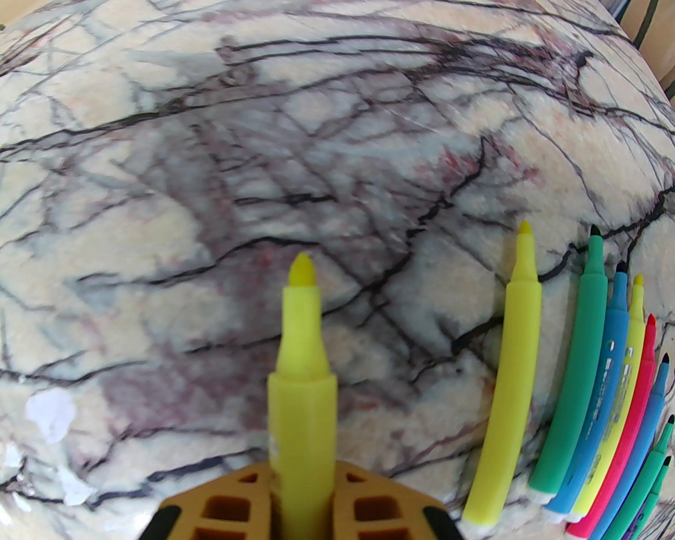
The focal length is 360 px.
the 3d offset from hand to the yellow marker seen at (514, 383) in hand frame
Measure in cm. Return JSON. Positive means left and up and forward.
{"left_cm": -7.1, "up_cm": 0.4, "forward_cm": 1.6}
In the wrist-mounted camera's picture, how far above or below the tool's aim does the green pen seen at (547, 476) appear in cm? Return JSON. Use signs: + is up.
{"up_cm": -2.9}
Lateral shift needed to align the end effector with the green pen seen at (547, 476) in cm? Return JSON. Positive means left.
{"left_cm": -9.3}
